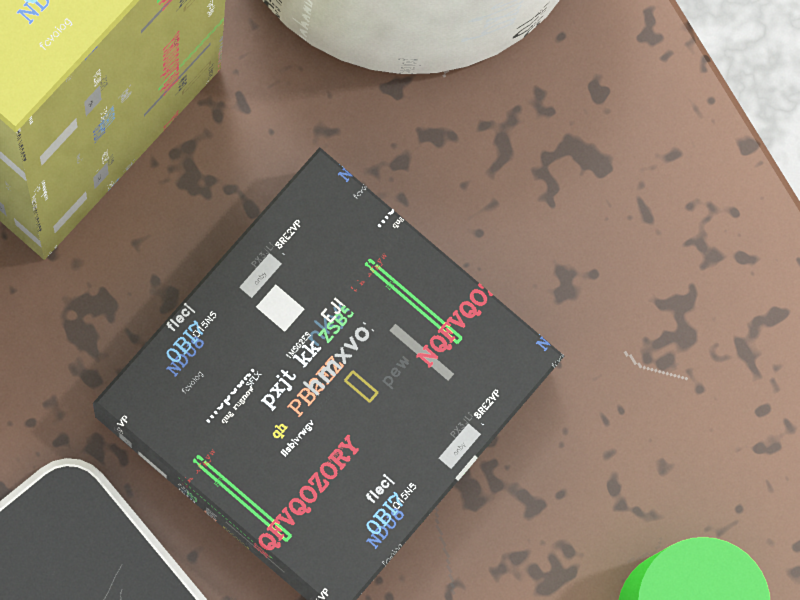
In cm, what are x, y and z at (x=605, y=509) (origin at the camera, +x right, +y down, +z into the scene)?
(4.9, 5.0, 74.9)

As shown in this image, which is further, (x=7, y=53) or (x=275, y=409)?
(x=275, y=409)

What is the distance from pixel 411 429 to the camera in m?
0.721

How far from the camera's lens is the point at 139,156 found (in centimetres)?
75.3

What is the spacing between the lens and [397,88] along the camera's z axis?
762mm

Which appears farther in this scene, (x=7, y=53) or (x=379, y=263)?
(x=379, y=263)

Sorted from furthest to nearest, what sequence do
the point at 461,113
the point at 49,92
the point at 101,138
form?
the point at 461,113 → the point at 101,138 → the point at 49,92

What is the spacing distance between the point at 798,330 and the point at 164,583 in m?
0.165

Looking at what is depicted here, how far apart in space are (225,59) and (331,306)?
0.244 ft

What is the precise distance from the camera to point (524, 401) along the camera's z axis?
725 mm

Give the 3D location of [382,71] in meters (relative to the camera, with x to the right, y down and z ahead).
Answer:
(-0.004, -0.055, 0.763)

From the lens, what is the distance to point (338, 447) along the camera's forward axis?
71.9cm

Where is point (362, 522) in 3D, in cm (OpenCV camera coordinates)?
(-0.9, 5.1, 71.7)

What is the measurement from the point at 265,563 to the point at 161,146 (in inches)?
4.08

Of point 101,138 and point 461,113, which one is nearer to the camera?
point 101,138

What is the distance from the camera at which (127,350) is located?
2.451 ft

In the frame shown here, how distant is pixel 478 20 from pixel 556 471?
4.42 inches

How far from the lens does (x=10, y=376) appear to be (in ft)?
2.441

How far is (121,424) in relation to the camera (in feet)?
2.352

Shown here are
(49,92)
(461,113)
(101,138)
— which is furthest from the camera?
(461,113)

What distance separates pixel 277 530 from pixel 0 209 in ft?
0.325

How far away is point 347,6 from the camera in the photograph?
2.324 feet
